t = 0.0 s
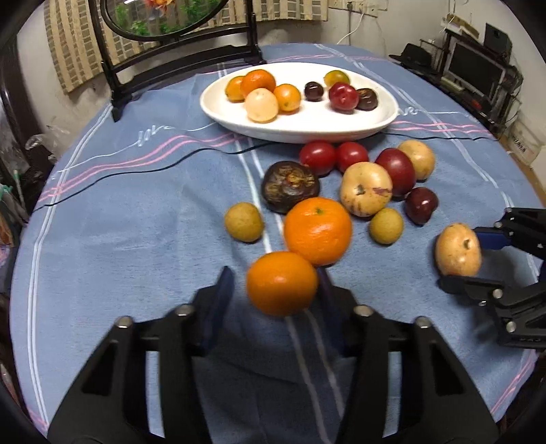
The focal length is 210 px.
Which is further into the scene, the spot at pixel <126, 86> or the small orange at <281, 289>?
the spot at pixel <126, 86>
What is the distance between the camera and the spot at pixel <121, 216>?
0.16 m
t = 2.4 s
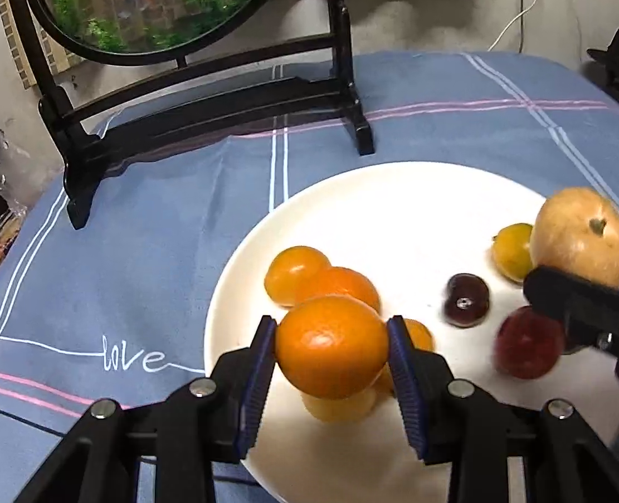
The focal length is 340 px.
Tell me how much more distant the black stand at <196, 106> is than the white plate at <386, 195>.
0.09 m
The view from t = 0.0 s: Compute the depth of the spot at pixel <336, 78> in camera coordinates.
0.25 m
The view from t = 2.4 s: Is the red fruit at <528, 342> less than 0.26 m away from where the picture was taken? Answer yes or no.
yes
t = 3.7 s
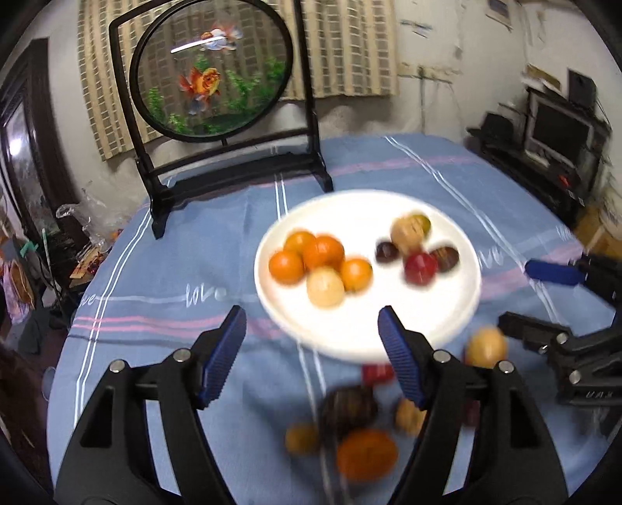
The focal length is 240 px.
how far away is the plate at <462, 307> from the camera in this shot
0.19 m
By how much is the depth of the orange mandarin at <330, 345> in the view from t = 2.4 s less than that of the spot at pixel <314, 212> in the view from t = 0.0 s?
0.02 m
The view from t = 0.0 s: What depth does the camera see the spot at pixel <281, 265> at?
0.10 m
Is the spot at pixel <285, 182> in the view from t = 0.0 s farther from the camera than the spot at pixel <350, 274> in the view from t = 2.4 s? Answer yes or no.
no
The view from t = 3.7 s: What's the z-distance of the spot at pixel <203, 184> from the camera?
0.43 m
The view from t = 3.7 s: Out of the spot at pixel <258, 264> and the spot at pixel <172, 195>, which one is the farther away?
the spot at pixel <172, 195>
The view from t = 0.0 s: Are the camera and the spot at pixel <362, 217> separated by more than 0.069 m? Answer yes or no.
yes
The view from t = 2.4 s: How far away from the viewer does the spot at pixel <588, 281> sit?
0.08 m
